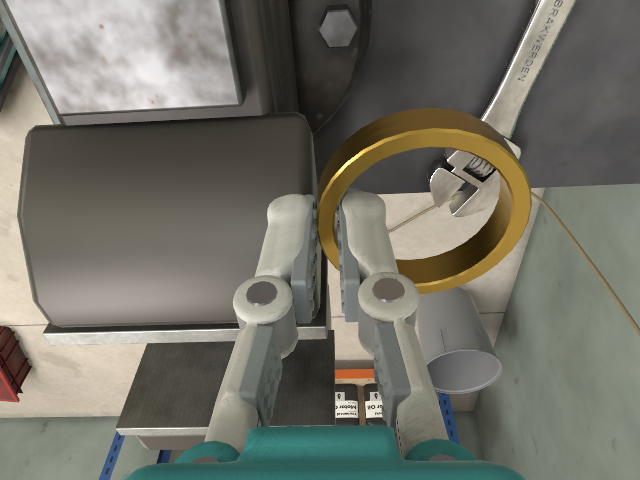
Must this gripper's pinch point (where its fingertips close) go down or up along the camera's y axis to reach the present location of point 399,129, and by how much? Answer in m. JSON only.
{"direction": "up", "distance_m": 0.026}

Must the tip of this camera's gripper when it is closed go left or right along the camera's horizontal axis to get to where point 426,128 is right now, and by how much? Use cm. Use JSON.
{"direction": "right", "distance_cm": 2.3}

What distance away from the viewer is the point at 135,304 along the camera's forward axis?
0.596 ft

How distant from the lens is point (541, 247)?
1.262m

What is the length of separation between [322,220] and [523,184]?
0.052 meters

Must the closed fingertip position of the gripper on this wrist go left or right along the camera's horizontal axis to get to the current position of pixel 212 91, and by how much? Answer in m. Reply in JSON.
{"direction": "left", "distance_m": 0.041}

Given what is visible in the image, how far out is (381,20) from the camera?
257 millimetres

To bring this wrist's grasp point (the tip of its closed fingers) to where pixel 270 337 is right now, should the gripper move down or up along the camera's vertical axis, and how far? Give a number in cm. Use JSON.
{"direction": "down", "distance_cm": 1.9}

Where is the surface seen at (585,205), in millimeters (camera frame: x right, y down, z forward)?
(612, -79, 1025)

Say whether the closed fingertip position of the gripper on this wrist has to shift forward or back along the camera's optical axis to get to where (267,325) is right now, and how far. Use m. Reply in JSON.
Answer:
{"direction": "back", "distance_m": 0.027}

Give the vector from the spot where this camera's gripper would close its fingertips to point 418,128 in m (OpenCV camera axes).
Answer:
(0.021, -0.026, -0.016)

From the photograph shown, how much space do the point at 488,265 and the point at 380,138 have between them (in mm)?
54

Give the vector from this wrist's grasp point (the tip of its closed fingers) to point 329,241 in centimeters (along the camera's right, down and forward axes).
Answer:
(0.1, 0.0, 0.6)

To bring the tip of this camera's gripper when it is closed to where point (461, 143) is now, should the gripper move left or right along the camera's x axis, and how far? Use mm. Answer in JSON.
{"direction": "right", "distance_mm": 32}

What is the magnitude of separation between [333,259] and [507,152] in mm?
55

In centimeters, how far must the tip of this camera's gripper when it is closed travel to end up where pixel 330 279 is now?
136.7

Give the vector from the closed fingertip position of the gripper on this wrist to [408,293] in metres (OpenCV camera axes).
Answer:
(0.017, 0.011, -0.027)

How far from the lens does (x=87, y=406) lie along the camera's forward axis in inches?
81.54

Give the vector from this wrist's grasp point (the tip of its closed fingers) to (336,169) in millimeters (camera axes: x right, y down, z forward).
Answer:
(2, -18, -7)

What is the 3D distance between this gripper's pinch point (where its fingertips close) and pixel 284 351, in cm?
3.3
